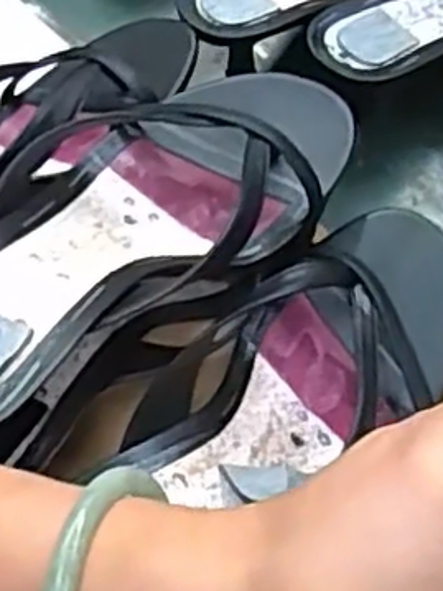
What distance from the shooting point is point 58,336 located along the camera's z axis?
1.138 feet

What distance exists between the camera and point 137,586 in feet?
0.740

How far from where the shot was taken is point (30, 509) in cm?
25.1

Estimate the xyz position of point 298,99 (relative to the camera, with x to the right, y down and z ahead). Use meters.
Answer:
(0.035, -0.089, 0.447)

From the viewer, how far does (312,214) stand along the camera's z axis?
430 mm

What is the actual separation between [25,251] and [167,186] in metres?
0.085

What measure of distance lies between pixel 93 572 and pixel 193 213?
215 mm

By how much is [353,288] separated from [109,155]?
119 mm

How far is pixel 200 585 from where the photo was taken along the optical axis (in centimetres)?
21.8

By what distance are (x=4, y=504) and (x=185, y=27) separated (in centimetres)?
30.8

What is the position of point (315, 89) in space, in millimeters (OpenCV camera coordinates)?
(43, -94, 450)

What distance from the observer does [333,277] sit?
16.14 inches

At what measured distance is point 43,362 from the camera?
0.341 metres

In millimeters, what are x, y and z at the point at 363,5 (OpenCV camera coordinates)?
(76, -154, 519)

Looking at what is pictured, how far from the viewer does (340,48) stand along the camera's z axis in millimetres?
497

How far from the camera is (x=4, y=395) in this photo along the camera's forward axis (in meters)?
0.331
